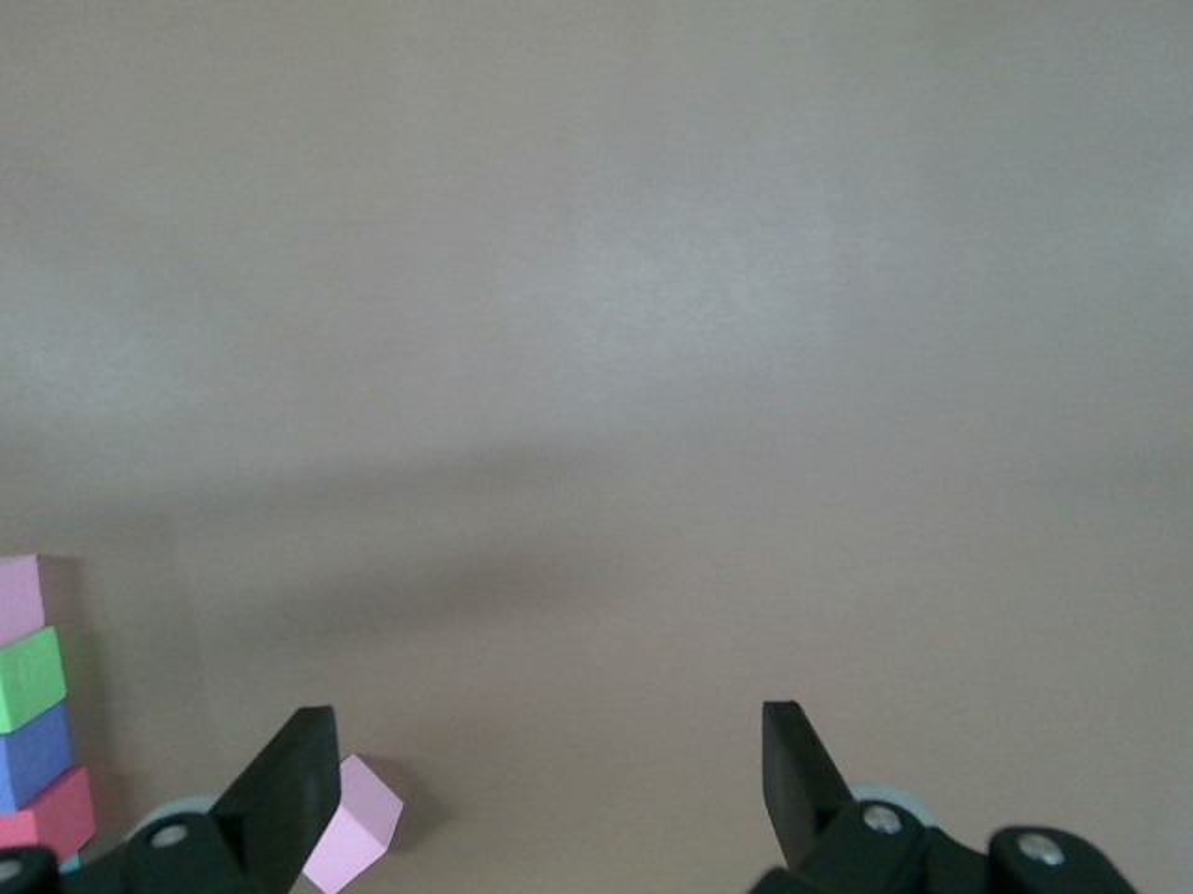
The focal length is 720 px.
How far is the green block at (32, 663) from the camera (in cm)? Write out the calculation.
Physical size ≈ 6.3 cm
Opposite edges: (32, 634), (32, 717)
Size in pixels = 717 - 634 = 83 px
Depth = focal length * physical size / size in pixels = 720 * 6.3 / 83 = 54.7 cm
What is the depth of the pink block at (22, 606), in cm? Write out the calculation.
Physical size ≈ 6.1 cm
Opposite edges: (22, 557), (22, 637)
Size in pixels = 637 - 557 = 80 px
Depth = focal length * physical size / size in pixels = 720 * 6.1 / 80 = 54.9 cm
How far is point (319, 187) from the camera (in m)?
0.543
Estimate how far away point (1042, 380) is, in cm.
57.6
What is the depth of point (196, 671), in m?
0.586
